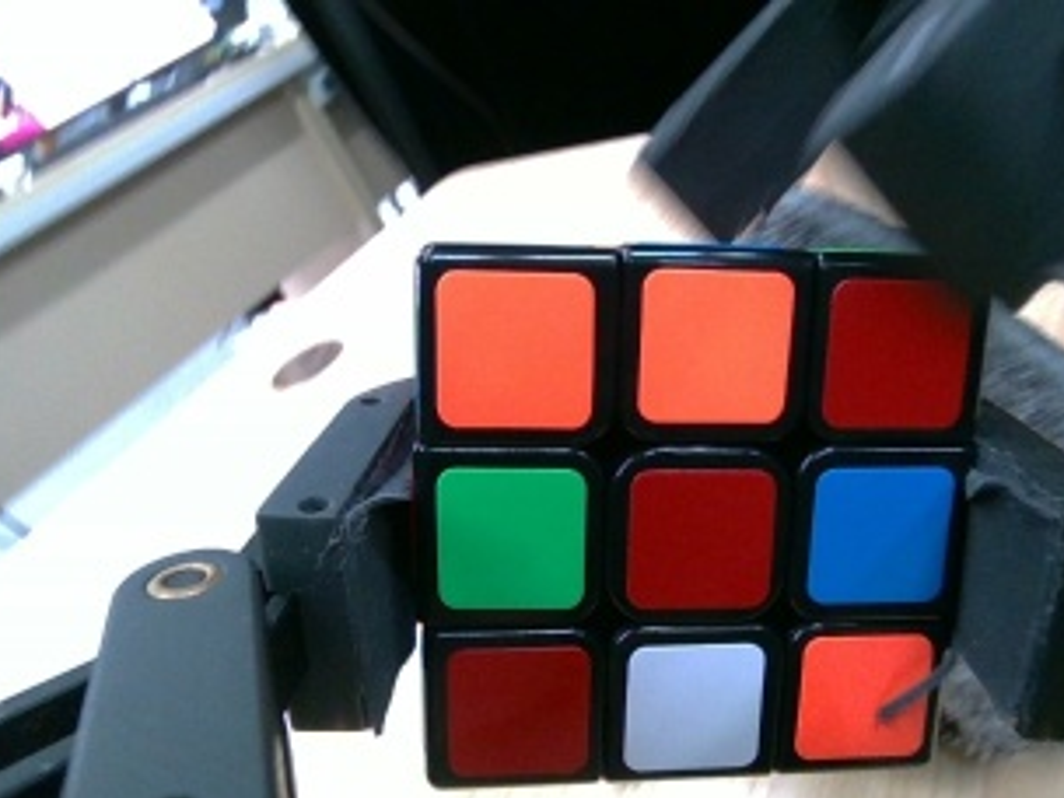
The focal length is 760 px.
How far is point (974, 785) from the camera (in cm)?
14.9
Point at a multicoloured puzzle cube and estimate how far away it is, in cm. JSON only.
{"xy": [694, 404], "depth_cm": 8.4}
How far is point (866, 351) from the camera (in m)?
0.08
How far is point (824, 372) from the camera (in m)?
0.08
